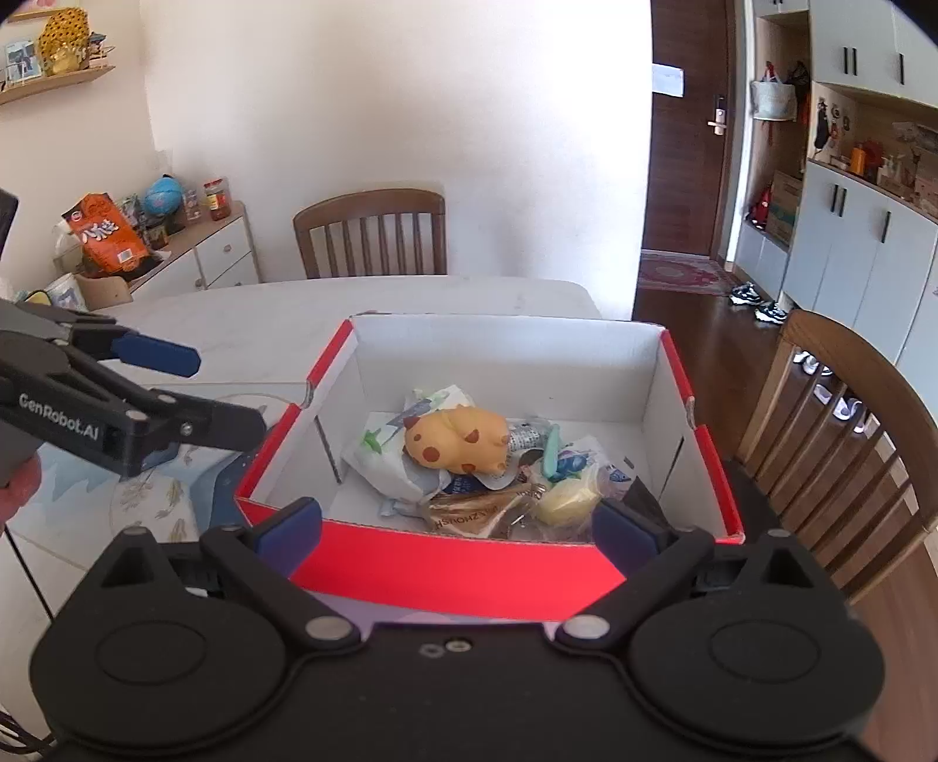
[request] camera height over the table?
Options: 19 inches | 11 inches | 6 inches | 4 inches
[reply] 11 inches
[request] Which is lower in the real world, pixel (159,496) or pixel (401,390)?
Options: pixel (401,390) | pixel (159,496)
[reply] pixel (159,496)
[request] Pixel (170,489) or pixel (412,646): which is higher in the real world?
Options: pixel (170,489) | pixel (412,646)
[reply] pixel (412,646)
